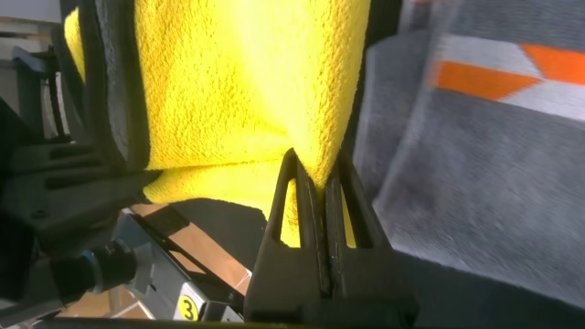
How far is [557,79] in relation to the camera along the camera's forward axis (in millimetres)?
156

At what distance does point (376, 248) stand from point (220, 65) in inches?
4.45

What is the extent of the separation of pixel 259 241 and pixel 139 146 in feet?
0.811

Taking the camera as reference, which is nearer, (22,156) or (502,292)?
(22,156)

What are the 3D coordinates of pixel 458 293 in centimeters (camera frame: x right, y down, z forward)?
(13.9, 10.5, 24.3)

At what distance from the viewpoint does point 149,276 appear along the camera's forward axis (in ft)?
1.825

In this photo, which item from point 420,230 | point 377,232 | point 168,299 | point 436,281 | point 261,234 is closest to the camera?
point 377,232

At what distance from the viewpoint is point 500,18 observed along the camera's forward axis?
0.167 m

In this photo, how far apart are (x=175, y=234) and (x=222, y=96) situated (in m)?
0.480

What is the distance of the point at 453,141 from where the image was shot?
19.4 centimetres

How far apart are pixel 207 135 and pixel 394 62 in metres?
0.142

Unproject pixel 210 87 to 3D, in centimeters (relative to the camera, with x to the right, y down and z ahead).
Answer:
(-4.1, -4.1, 15.1)

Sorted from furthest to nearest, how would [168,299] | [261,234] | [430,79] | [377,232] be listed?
1. [168,299]
2. [261,234]
3. [430,79]
4. [377,232]

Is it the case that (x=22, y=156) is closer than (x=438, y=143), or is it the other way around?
(x=22, y=156)

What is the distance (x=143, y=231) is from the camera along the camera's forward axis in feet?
1.821

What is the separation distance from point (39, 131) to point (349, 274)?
6.215 ft

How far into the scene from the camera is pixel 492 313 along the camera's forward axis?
0.229 meters

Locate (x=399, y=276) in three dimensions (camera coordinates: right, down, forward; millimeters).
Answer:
(29, 29, 78)

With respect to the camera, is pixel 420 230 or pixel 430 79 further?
pixel 420 230

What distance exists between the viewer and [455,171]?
197mm

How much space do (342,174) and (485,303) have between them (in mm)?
209

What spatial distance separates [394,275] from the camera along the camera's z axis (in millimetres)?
78

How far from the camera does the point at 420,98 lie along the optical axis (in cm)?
20.3
